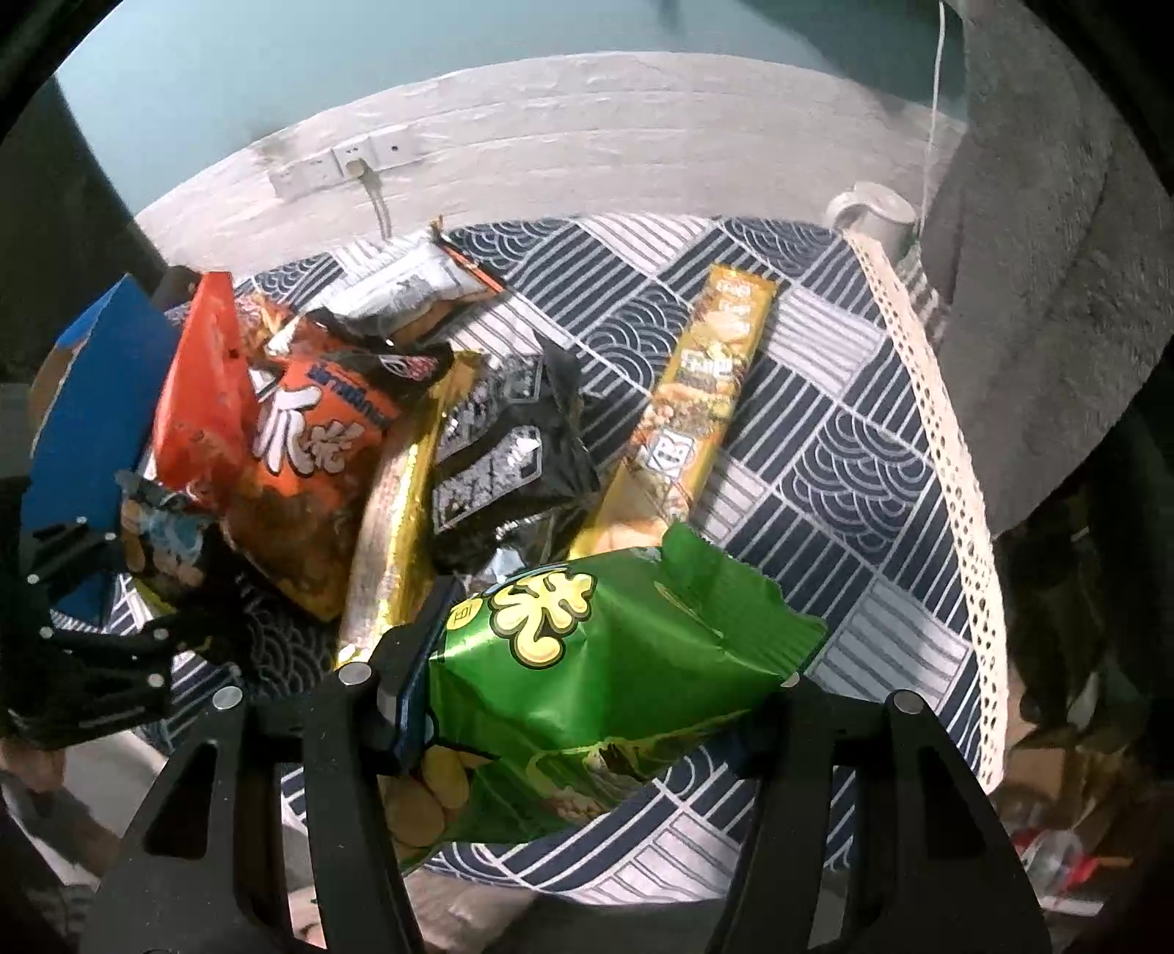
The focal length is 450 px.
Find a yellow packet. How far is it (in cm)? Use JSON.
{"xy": [670, 455], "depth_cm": 20.5}
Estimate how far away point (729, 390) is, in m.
0.215
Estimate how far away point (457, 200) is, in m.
0.741
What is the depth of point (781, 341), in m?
0.252
